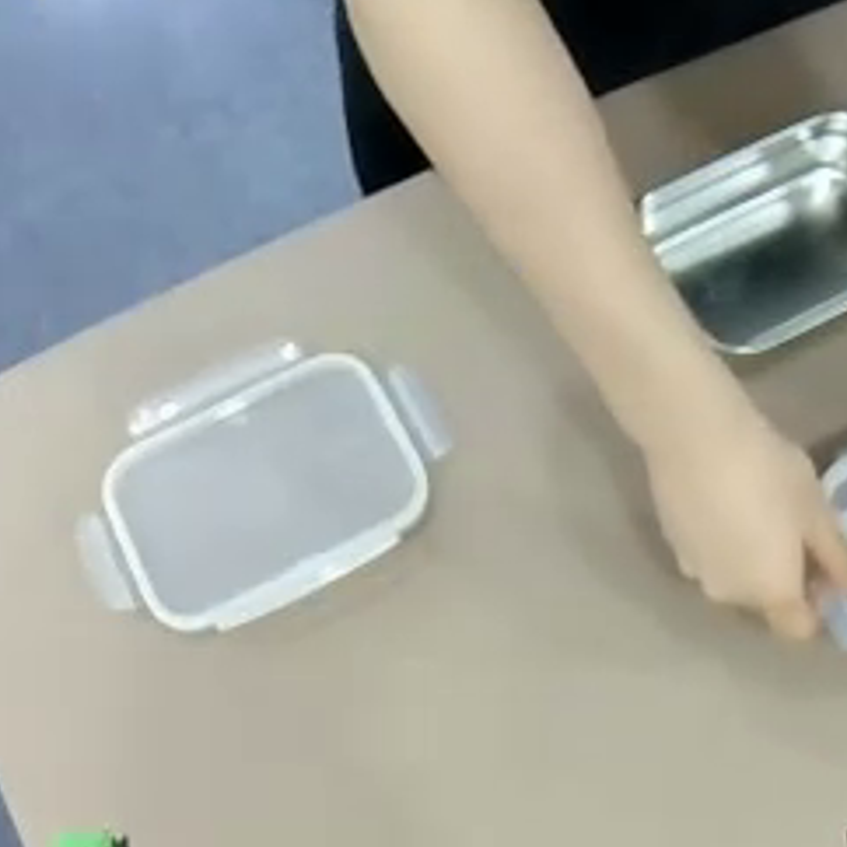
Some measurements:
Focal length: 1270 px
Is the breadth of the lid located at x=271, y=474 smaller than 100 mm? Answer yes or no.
no
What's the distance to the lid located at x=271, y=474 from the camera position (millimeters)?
771 mm
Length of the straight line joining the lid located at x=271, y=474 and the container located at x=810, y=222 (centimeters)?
39.4 cm
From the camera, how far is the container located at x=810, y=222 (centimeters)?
82.7 cm
